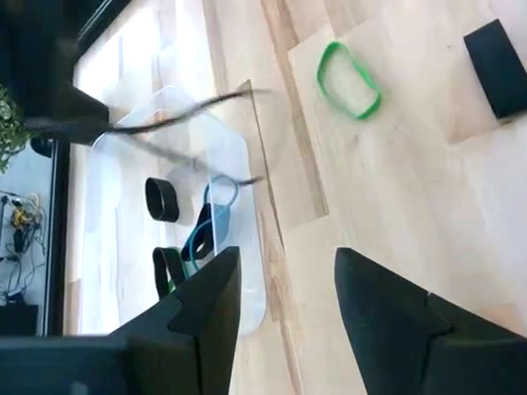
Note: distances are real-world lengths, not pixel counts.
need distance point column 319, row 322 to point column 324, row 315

0.006 meters

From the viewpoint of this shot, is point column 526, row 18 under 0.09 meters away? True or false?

false

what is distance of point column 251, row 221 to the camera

0.300 meters

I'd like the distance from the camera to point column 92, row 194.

0.486 meters

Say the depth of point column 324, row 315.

0.244 meters

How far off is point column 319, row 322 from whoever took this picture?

0.245 meters

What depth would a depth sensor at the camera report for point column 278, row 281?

0.272 meters

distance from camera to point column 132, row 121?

0.458 meters

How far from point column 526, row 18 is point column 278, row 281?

0.228 meters

